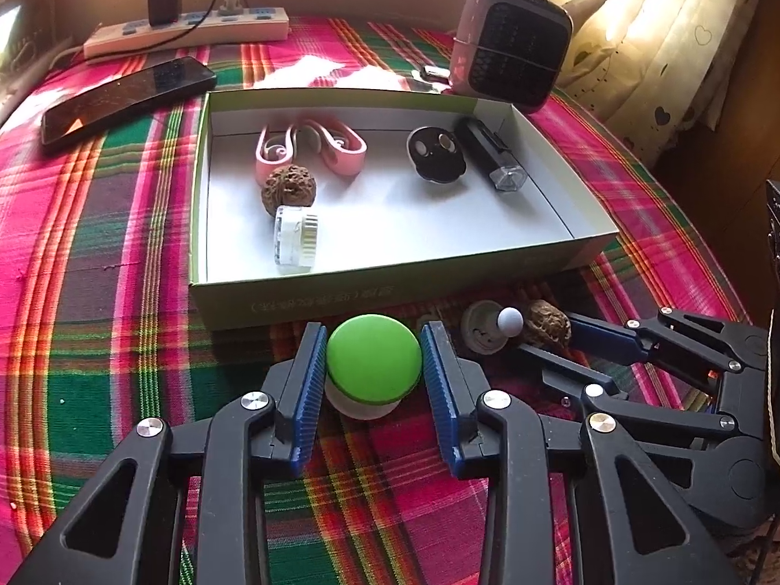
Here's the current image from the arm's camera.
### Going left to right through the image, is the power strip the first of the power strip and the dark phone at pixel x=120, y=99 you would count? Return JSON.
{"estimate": "no"}

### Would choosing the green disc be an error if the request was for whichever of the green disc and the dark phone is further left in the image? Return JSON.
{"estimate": "yes"}

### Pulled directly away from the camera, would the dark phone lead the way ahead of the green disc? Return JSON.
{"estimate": "yes"}

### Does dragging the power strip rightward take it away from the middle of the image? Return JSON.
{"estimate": "no"}

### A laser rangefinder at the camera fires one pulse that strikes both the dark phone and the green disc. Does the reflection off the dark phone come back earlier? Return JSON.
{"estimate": "no"}

